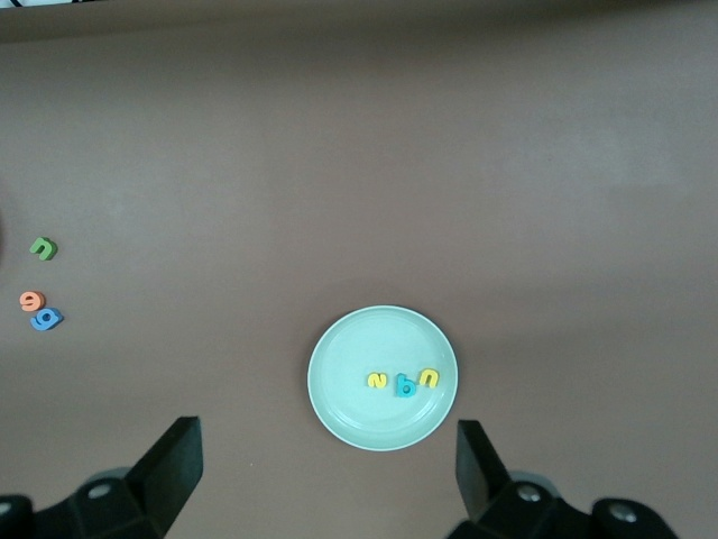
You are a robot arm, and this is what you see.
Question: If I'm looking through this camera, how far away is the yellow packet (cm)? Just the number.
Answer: no yellow packet visible

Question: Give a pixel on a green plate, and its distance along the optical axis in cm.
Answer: (x=359, y=416), 59.3 cm

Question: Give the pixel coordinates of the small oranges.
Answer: no small oranges in this image

